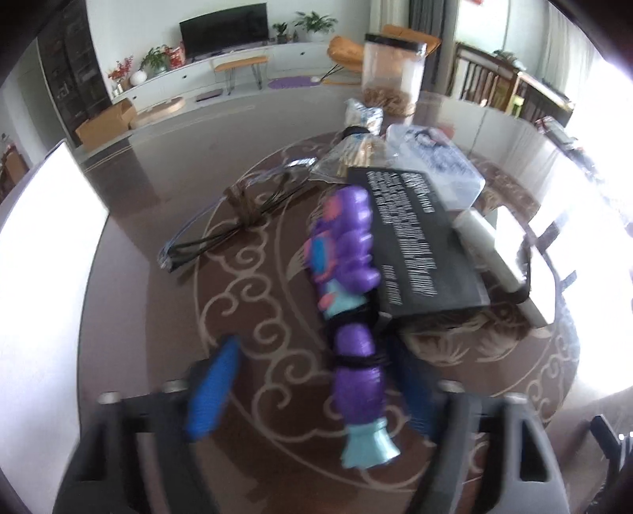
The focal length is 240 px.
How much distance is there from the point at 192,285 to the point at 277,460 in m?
0.112

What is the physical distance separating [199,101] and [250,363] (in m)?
2.838

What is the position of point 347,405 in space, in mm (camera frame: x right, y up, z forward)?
(14, -51, 86)

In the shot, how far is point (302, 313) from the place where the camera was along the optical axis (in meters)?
0.132

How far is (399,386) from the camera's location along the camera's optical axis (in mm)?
91

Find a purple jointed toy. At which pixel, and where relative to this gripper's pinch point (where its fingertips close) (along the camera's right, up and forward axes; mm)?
(352, 253), offset (18, 44, -28)

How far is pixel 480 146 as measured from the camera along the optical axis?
243 millimetres

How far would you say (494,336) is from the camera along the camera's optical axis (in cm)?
11.9

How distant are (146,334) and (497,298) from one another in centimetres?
22.9

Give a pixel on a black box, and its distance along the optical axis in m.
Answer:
[415, 237], 0.111 m

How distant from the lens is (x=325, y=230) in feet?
0.384

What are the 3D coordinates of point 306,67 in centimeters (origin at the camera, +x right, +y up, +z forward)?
(-5.3, 235.9, 205.4)

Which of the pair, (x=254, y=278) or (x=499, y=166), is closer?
(x=254, y=278)

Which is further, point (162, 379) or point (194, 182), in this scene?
point (194, 182)

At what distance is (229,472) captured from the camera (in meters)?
0.088

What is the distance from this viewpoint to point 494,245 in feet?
0.350

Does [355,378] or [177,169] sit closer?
[355,378]

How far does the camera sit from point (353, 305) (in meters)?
0.100

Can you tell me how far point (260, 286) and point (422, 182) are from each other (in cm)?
11.9

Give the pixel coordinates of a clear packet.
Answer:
[435, 162]
